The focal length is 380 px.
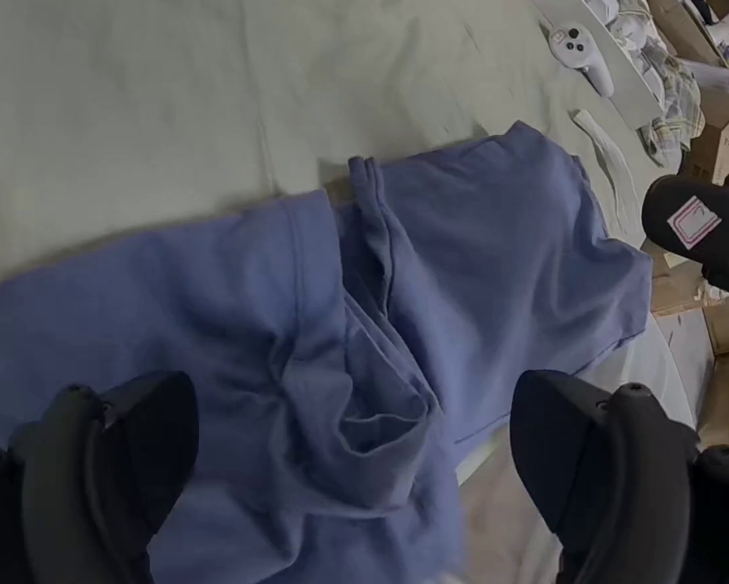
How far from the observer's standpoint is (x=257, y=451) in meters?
0.137

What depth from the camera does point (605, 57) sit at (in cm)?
40.3

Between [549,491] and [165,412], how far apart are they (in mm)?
99

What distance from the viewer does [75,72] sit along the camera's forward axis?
0.419 ft

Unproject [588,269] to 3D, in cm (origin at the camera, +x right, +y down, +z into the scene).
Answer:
(13.7, -0.8, 20.6)

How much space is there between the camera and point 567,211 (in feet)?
0.685

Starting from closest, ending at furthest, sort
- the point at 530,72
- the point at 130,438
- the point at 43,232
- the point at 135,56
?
the point at 130,438
the point at 43,232
the point at 135,56
the point at 530,72

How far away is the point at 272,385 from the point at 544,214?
0.558 ft

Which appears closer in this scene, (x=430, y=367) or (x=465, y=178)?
(x=430, y=367)

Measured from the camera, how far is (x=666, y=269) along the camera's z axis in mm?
977

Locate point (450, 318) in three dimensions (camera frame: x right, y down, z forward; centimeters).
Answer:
(3.9, 1.3, 17.3)

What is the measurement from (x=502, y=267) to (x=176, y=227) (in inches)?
6.15

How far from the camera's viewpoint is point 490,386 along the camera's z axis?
0.176 meters

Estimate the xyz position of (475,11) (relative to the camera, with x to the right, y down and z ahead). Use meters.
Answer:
(0.123, -0.289, 0.311)

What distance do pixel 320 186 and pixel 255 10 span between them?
130 millimetres

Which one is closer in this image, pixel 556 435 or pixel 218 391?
pixel 556 435

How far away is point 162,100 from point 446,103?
7.57 inches

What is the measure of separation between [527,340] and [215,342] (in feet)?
0.497

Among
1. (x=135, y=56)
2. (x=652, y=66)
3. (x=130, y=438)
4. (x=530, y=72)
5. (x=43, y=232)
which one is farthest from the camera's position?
(x=652, y=66)

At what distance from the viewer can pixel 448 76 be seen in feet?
0.836

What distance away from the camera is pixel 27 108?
11.5 cm

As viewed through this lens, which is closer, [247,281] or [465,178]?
[247,281]

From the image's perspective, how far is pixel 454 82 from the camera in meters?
0.256
